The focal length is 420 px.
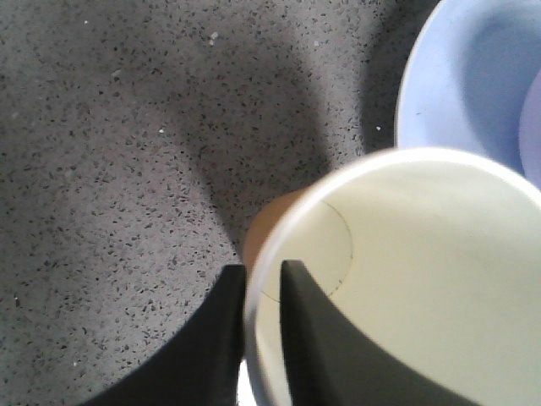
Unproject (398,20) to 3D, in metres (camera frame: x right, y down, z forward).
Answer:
(0.079, -0.094, 0.239)

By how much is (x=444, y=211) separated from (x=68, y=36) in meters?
0.195

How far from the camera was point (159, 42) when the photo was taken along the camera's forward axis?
0.220m

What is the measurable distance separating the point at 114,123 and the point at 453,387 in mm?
185

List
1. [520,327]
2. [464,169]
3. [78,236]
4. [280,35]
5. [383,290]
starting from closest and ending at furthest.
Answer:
[464,169], [520,327], [383,290], [78,236], [280,35]

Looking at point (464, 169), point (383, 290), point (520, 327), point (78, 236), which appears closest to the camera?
point (464, 169)

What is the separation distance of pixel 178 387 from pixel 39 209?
0.574 feet

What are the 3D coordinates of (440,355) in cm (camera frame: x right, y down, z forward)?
(5.9, 5.6, 13.8)

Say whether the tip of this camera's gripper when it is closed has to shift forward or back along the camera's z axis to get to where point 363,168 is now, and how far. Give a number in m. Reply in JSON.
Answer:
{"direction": "back", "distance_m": 0.028}

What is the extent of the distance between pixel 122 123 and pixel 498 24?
0.213 metres

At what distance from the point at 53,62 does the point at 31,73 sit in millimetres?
12

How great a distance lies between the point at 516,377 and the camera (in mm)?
116

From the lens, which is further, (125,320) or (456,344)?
(125,320)

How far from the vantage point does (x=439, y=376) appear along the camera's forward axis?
135mm

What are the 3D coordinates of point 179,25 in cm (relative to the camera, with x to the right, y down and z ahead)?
(-4.3, -8.5, 22.2)

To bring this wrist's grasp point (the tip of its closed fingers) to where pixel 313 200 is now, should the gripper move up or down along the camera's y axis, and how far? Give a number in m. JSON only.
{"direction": "up", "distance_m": 0.027}

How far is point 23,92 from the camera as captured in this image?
20.9 cm

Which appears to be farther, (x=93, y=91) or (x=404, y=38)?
(x=404, y=38)

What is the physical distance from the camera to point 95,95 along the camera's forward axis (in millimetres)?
214

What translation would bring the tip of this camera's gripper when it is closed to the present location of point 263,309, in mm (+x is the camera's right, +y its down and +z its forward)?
(1, 21, 52)

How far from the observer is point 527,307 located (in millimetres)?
120

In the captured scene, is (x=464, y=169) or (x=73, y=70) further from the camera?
(x=73, y=70)

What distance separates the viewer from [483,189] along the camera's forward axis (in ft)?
0.358

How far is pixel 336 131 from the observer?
230 mm

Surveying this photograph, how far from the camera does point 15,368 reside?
200 millimetres

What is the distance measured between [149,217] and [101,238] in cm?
2.5

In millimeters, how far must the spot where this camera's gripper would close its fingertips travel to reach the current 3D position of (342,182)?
46
